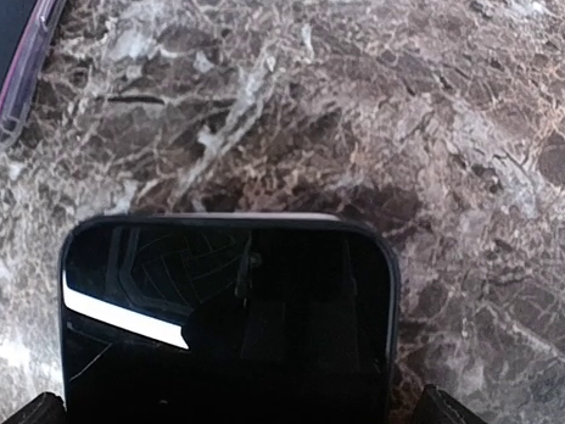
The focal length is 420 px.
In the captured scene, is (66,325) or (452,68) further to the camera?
(452,68)

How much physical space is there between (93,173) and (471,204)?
10.5 cm

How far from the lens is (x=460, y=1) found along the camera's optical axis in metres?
0.115

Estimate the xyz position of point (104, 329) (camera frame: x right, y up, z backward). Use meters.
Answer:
(-0.040, -0.027, -0.086)

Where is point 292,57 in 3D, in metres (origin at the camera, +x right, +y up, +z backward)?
(0.003, 0.043, -0.112)

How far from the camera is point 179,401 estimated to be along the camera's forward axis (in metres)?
0.084

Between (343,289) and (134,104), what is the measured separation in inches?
2.98

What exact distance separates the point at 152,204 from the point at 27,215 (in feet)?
0.131

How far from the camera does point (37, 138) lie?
109 millimetres

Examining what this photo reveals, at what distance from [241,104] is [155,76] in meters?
0.027

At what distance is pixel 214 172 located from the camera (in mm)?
108

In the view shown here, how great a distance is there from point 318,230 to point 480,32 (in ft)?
0.287

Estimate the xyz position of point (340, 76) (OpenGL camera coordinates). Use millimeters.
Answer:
(16, 37, -111)

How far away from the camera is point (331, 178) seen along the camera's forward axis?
4.24 inches

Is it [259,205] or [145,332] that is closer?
[145,332]

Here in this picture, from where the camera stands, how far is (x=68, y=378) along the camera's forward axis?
0.086 meters

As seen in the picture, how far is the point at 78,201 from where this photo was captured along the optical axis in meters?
0.106

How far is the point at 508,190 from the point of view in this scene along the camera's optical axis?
108 mm

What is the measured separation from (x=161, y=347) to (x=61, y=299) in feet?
0.089

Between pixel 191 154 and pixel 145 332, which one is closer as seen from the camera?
pixel 145 332

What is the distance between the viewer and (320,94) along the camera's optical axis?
11.1 cm
